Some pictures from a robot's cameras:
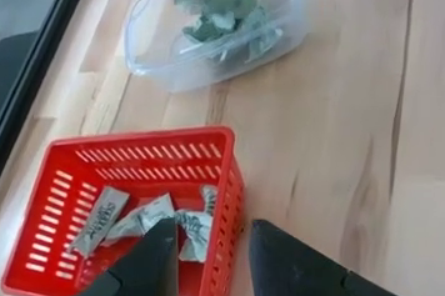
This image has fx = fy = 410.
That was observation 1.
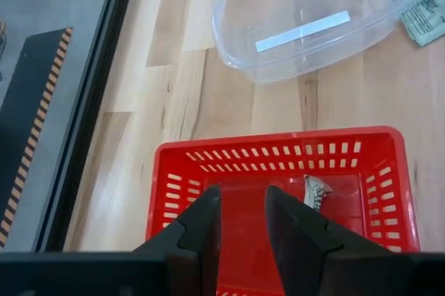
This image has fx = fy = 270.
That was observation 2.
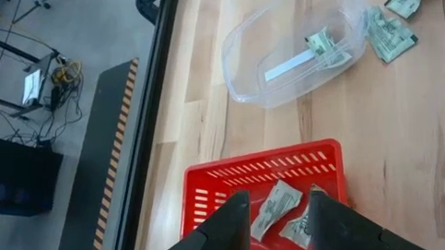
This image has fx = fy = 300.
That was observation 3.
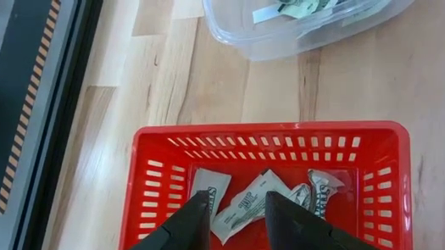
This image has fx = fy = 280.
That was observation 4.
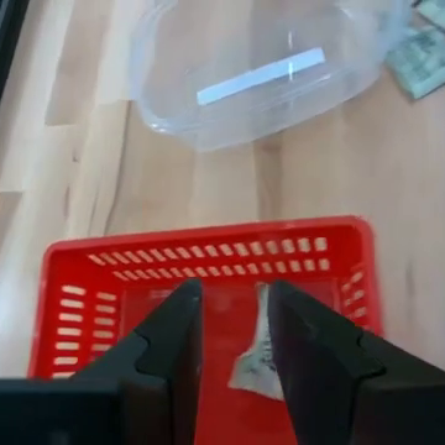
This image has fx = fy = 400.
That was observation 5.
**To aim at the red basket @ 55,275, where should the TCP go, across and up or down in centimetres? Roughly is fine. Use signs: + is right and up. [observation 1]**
[-10, -12]

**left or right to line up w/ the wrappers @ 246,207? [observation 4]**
right

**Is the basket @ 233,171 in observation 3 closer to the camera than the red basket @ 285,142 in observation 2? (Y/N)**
N

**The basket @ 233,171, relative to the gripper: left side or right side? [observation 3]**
left

